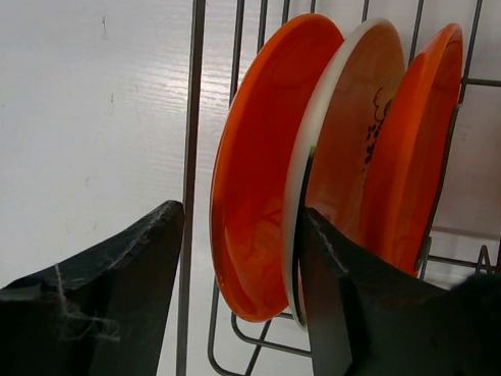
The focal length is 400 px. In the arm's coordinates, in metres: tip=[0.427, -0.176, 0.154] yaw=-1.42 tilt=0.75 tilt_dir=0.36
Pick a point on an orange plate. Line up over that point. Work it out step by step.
Orange plate: pixel (275, 93)
Spot straight below the gripper: (237, 213)
Gap right in the picture: about 0.012 m
Gap up in the picture: about 0.045 m
Picture right, in the arm's axes = (cos(yaw), sin(yaw)) = (cos(-1.42), sin(-1.42)) = (0.150, -0.989)
Picture up, in the arm's axes = (-sin(yaw), cos(yaw)) = (0.989, 0.150)
Move = gap right * picture right + gap up * picture up = 0.012 * (0.150, -0.989) + 0.045 * (0.989, 0.150) = (0.046, -0.005) m
Target = tip + move = (0.427, -0.176) + (0.046, -0.005) = (0.473, -0.181) m
Length of the move = sqrt(0.046^2 + (-0.005)^2) = 0.046 m
Lined up before moving (within 0.02 m)? 0.046 >= 0.02, so no
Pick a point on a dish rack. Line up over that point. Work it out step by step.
Dish rack: pixel (485, 264)
Spot straight below the gripper: (237, 213)
Gap right in the picture: about 0.135 m
Gap up in the picture: about -0.062 m
Picture right, in the arm's axes = (cos(yaw), sin(yaw)) = (cos(-1.42), sin(-1.42)) = (0.150, -0.989)
Picture up, in the arm's axes = (-sin(yaw), cos(yaw)) = (0.989, 0.150)
Move = gap right * picture right + gap up * picture up = 0.135 * (0.150, -0.989) + (-0.062) * (0.989, 0.150) = (-0.041, -0.143) m
Target = tip + move = (0.427, -0.176) + (-0.041, -0.143) = (0.386, -0.319) m
Length of the move = sqrt((-0.041)^2 + (-0.143)^2) = 0.149 m
Lined up before moving (within 0.02 m)? 0.149 >= 0.02, so no
